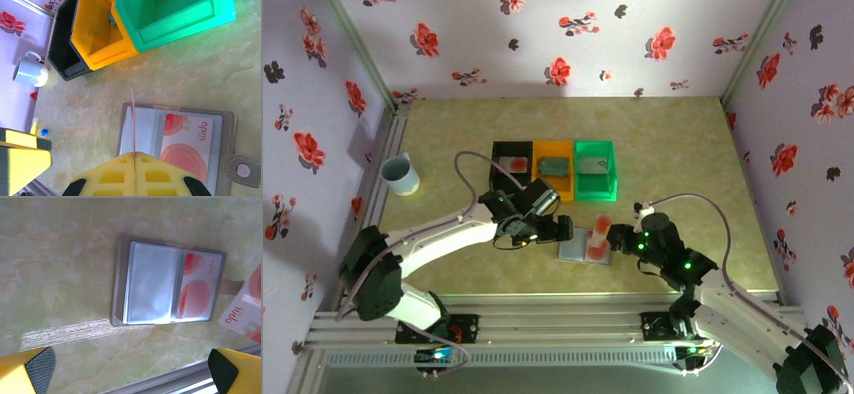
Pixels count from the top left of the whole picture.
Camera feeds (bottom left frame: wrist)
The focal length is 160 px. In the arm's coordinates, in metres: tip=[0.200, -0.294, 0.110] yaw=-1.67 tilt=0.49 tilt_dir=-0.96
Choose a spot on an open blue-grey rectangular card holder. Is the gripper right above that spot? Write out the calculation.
Open blue-grey rectangular card holder: at (167, 281)
Where the gripper would land: (101, 306)
Error right in the image ≈ 0.080 m
Error up in the image ≈ 0.026 m
Image right, in the arm's axes = (cos(yaw), sin(yaw)) = (cos(-1.67), sin(-1.67)) = (-0.099, -0.995)
Image up, in the arm's axes = (-sin(yaw), cos(yaw)) = (0.995, -0.099)
Move = error right · image right + error up · image up = 0.080 · (-0.099, -0.995) + 0.026 · (0.995, -0.099) = (0.018, -0.082) m
Target = tip + move = (0.200, -0.294) + (0.018, -0.082) = (0.218, -0.376) m
Distance to move = √(0.018² + (-0.082)²) = 0.084 m
Lined up (within 0.02 m)? 0.084 ≥ 0.02, so no
